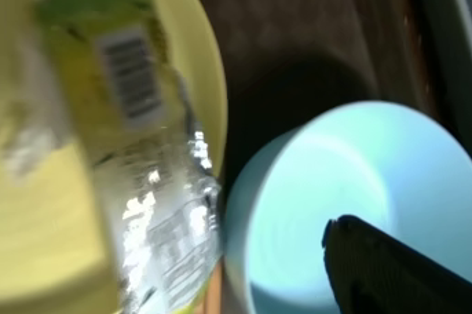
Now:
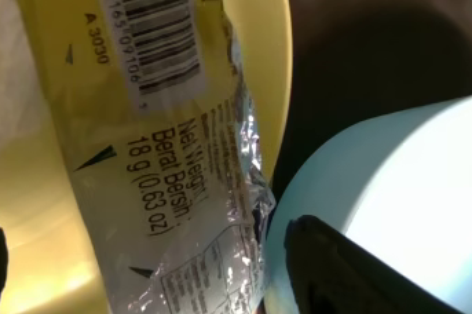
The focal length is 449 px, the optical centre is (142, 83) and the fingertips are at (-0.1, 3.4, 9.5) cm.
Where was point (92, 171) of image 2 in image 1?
[103, 166]
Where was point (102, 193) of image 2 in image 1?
[109, 178]
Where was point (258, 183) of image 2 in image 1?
[207, 175]
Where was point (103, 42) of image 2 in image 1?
[105, 90]
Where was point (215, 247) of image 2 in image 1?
[180, 214]
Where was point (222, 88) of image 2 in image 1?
[174, 114]
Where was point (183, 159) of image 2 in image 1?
[155, 156]
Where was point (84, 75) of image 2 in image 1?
[95, 110]
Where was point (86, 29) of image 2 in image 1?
[94, 84]
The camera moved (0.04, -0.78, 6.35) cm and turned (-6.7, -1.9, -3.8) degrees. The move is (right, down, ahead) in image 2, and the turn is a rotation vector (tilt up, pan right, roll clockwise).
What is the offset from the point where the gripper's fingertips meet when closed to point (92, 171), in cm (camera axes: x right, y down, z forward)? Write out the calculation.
In image 1: (103, 166)
Lens distortion: small
Corrected for the turn = (103, 166) rotated by (6.7, 1.9, 3.8) degrees = (115, 110)
Shift in y = 110 - 171 = -61 px
Pixels from centre = 110 - 83 = 27 px
Depth = (focal length · move down - pixels from centre · move ahead) / shift = (449 · (-0.78) - 27 · 6.35) / (-61) = (-350.22 - 171.45) / (-61) = -521.67 / (-61) = 8.6 cm
Right of the camera = (x - centre x) · depth / focal length = (92 - 142) · 8.6 / 449 = -1.0 cm
Down from the camera = (y - centre y) · depth / focal length = (171 - 83) · 8.6 / 449 = 1.7 cm
From the fingertips = (right, down, depth) - fingertips = (-1.0, 1.7, 8.6) - (-0.1, 3.4, 9.5) = (-0.9, -1.7, -0.9) cm
Between the fingers? no
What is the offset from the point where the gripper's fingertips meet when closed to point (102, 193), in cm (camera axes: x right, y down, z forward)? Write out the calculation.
In image 1: (109, 178)
Lens distortion: small
Corrected for the turn = (109, 178) rotated by (6.7, 1.9, 3.8) degrees = (120, 122)
Shift in y = 122 - 193 = -71 px
Pixels from centre = 122 - 83 = 39 px
Depth = (focal length · move down - pixels from centre · move ahead) / shift = (449 · (-0.78) - 39 · 6.35) / (-71) = (-350.22 - 247.65) / (-71) = -597.87 / (-71) = 8.4 cm
Right of the camera = (x - centre x) · depth / focal length = (102 - 142) · 8.4 / 449 = -0.7 cm
Down from the camera = (y - centre y) · depth / focal length = (193 - 83) · 8.4 / 449 = 2.1 cm
From the fingertips = (right, down, depth) - fingertips = (-0.7, 2.1, 8.4) - (-0.1, 3.4, 9.5) = (-0.6, -1.3, -1.1) cm
Between the fingers? maybe
